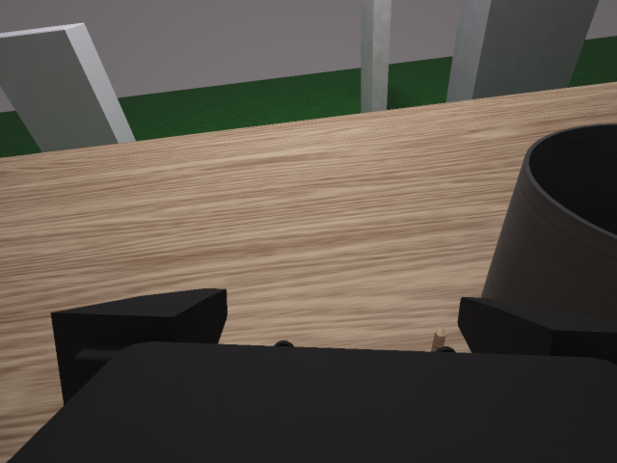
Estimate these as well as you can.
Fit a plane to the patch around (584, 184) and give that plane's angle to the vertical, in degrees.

0

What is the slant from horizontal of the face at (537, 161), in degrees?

90

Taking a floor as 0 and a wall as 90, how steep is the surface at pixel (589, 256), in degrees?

90

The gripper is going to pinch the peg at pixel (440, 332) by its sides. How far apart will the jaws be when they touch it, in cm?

0.6

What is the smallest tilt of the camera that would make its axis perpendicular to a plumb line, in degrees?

38

